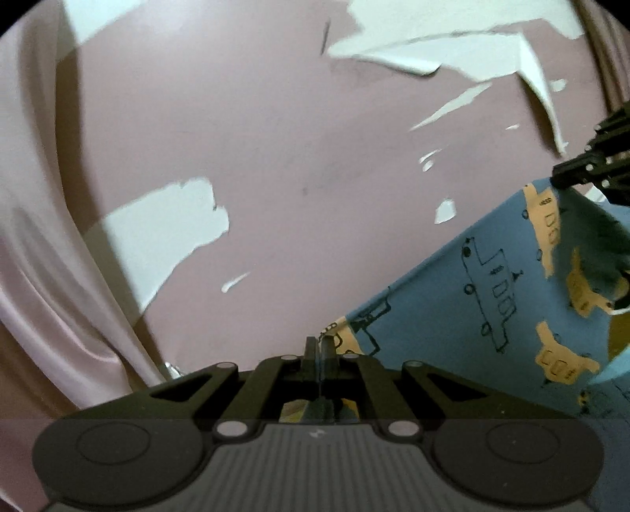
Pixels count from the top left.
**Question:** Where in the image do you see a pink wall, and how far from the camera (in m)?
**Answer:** (299, 157), 0.25 m

